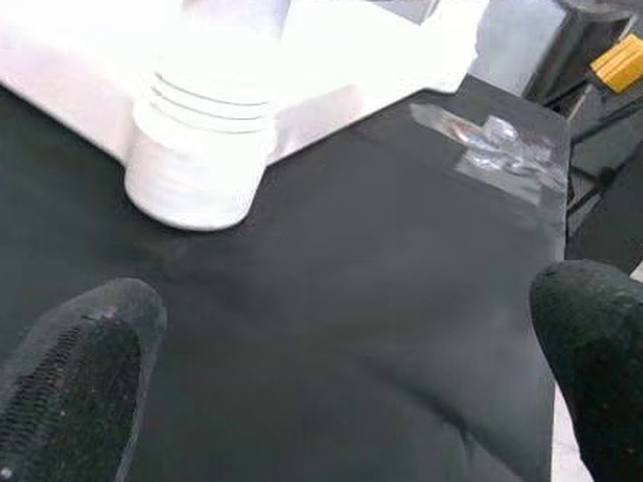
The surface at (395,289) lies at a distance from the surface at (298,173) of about 3.8in.
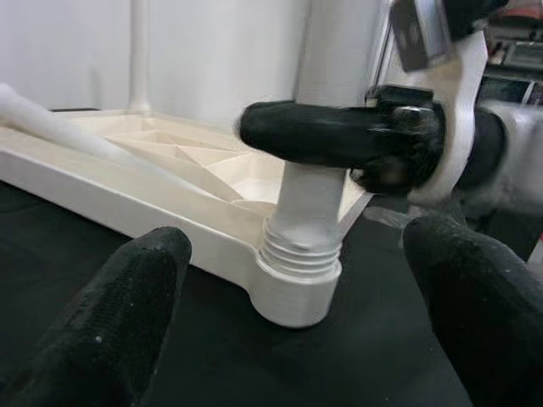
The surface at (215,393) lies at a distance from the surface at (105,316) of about 5.3in.
